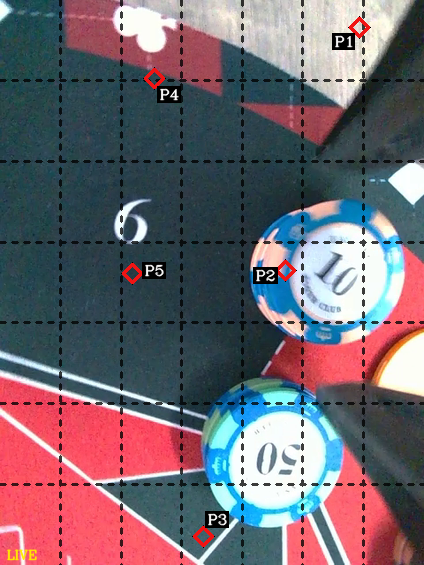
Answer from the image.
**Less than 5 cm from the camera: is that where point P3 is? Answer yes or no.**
No.

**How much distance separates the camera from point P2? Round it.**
9 cm.

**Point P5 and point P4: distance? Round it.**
6 cm.

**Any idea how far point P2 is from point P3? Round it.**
9 cm.

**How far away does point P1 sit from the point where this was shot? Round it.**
11 cm.

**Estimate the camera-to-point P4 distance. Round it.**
10 cm.

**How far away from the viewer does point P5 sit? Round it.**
10 cm.

